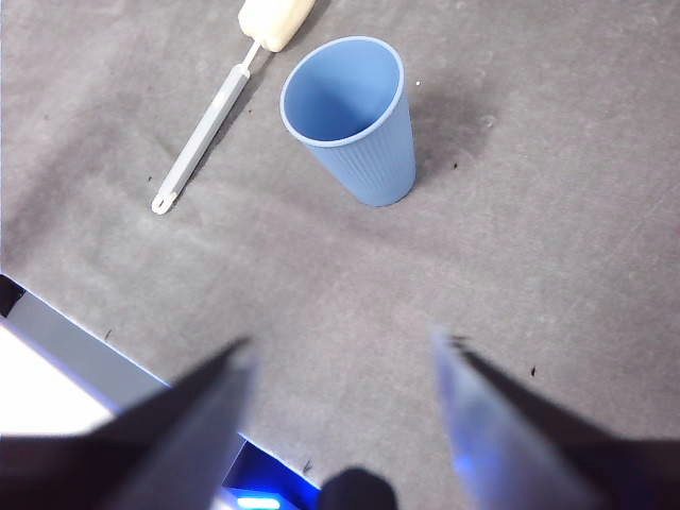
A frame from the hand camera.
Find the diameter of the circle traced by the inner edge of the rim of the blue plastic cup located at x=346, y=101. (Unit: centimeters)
Approximately 7.7 centimeters
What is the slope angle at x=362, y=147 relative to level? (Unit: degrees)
Approximately 85 deg
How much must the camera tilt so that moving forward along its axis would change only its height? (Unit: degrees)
Approximately 29 deg
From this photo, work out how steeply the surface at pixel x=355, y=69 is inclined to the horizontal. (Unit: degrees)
Approximately 88 deg
